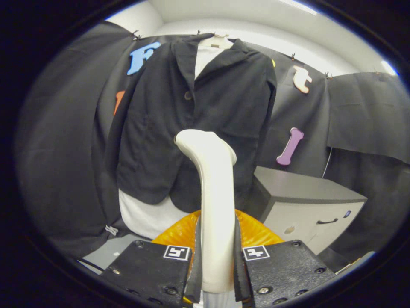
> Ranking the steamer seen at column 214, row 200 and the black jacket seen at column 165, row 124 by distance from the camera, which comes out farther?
The black jacket is more distant.
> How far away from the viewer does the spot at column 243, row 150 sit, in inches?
It's 13.3 inches away.
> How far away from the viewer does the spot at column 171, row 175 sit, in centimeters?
32.8 centimeters or so.
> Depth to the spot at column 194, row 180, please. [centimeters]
It's 34.2 centimeters away.
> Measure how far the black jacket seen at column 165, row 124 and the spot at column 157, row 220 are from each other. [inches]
Straight line: 12.0 inches.
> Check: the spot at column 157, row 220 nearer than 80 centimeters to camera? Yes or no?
yes
